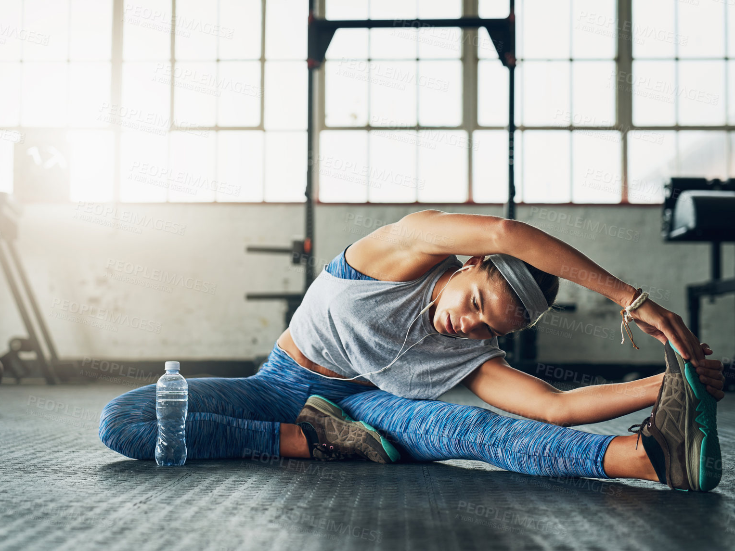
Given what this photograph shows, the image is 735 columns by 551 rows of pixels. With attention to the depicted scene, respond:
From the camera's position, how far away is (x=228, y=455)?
1.58 metres

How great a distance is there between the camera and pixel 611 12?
5072mm

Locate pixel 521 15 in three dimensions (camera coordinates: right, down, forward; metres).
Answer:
(1.17, -1.99, 5.08)

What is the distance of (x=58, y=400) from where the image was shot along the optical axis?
10.5 ft

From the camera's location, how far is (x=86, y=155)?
493 cm

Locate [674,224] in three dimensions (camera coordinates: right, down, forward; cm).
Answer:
(192, -32, 419)

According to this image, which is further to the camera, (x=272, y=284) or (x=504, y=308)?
(x=272, y=284)

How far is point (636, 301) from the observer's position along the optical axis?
1195mm

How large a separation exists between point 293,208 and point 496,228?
3742 millimetres

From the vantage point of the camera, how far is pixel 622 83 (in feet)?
16.6

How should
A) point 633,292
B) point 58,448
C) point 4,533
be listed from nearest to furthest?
point 4,533
point 633,292
point 58,448

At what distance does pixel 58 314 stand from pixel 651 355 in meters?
4.24

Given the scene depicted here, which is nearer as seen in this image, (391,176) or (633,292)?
(633,292)

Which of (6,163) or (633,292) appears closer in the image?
(633,292)

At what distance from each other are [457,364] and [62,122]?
4.43 m

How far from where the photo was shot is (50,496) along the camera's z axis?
1.16m

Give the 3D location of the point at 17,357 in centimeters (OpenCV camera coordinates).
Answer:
(-225, 53, 419)

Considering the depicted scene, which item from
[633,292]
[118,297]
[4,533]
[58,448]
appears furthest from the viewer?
[118,297]

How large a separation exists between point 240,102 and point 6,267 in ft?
6.62

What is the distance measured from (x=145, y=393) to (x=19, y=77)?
438 centimetres

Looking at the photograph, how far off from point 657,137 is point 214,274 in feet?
11.3

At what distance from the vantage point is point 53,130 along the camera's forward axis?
4.92m

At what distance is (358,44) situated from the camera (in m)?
5.01
